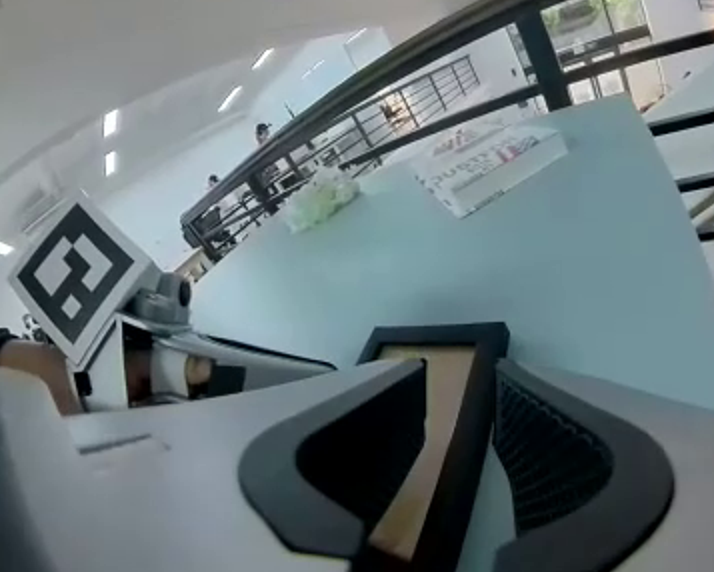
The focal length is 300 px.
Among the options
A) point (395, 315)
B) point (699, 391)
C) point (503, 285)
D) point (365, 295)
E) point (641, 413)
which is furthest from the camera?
point (365, 295)

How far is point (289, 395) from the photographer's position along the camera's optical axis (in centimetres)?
9.4

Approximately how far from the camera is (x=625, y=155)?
209 millimetres

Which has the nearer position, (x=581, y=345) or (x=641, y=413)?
(x=641, y=413)

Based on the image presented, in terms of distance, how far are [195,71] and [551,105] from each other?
352.8 cm

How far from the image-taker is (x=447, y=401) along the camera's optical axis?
0.169 metres

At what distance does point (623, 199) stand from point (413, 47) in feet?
2.071

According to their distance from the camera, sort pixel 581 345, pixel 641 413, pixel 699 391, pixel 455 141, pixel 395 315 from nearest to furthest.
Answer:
pixel 641 413
pixel 699 391
pixel 581 345
pixel 395 315
pixel 455 141

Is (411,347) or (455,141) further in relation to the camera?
(455,141)

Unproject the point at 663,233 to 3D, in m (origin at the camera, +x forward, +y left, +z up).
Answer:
(0.135, -0.205, 0.025)

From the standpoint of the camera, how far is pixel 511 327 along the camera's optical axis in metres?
0.182

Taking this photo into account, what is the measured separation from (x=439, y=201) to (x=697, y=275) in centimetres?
33.1

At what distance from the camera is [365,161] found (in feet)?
3.124

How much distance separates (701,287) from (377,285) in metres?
0.284

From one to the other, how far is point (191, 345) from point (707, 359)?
25.9cm

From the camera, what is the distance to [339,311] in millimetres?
339

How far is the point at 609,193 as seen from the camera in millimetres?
195

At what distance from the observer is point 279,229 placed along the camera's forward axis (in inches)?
34.98

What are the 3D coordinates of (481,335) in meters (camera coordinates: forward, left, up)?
(0.179, -0.075, -0.033)

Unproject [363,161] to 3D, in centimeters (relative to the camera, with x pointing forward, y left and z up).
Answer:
(95.9, -0.5, 40.9)

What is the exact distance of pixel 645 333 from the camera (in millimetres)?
115

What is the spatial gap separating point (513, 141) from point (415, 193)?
0.193 m

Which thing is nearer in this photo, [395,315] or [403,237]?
[395,315]
